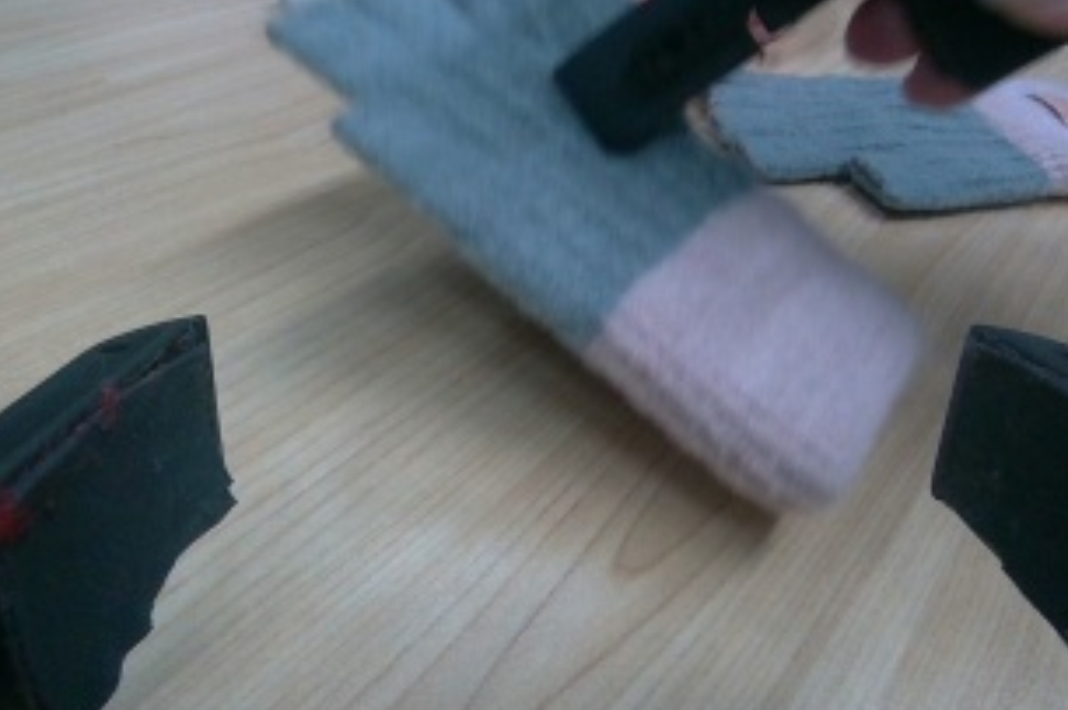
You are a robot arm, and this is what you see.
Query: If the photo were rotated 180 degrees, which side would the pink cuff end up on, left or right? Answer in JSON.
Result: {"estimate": "left"}
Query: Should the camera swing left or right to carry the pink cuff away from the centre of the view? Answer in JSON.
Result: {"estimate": "left"}
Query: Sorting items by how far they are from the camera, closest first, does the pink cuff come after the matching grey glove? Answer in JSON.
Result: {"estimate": "no"}
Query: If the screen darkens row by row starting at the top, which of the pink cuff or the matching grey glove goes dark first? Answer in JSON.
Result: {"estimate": "the matching grey glove"}
